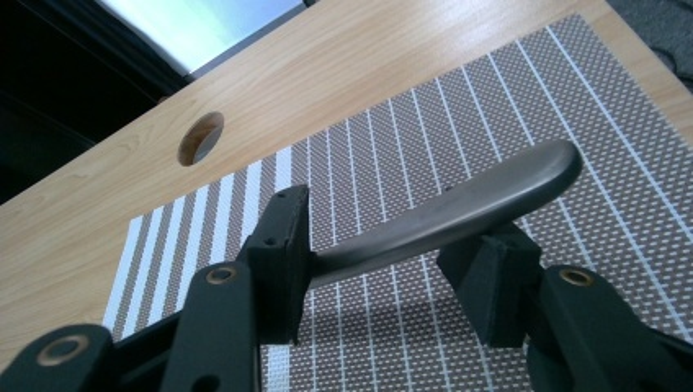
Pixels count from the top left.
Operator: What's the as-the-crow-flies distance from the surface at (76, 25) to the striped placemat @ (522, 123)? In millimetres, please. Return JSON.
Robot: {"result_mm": 1950}
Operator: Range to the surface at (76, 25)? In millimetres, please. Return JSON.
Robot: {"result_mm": 1498}
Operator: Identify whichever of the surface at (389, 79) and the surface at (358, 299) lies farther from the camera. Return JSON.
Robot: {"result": "surface at (389, 79)"}
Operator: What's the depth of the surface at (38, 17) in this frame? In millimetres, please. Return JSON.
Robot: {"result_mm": 1033}
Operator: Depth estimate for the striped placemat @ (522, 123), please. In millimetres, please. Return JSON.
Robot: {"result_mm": 142}
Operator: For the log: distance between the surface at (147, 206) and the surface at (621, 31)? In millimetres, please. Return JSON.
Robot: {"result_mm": 296}
